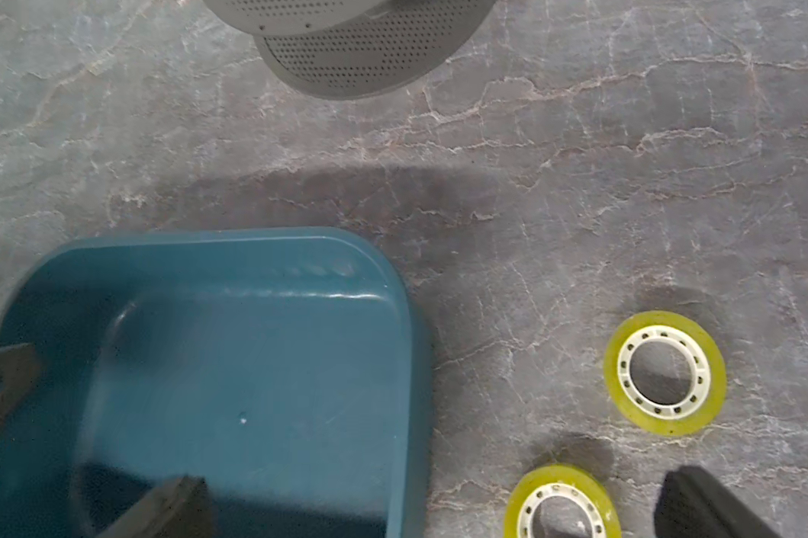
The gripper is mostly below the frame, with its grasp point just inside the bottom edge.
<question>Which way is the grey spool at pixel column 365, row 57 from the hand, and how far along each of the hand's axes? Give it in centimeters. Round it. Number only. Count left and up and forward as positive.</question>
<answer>5, 3, 28</answer>
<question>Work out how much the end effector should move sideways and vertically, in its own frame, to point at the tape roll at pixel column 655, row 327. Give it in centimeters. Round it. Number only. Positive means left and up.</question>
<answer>-10, -5</answer>
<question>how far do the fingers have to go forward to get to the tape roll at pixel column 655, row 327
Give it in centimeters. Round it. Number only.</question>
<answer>12</answer>
